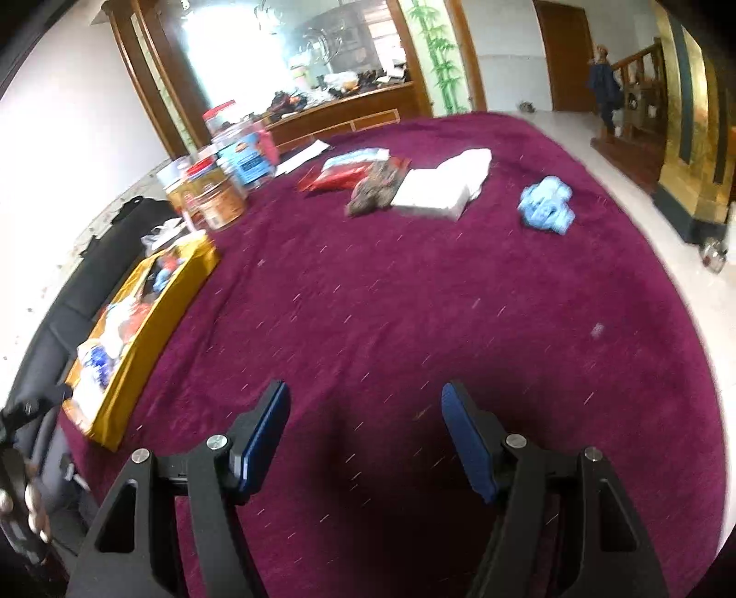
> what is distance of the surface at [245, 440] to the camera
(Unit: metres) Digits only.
0.073
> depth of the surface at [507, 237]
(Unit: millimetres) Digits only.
229
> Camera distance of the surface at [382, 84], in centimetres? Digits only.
95.1
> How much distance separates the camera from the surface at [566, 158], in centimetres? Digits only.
29.9
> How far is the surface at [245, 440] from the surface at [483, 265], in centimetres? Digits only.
20.8
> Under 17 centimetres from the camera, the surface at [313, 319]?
No
